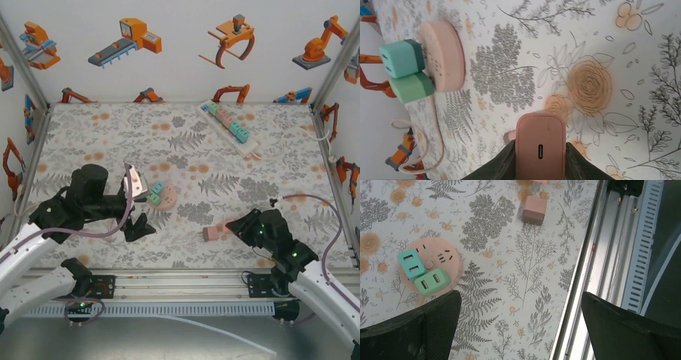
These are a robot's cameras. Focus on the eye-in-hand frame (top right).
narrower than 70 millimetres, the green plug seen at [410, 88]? Yes.
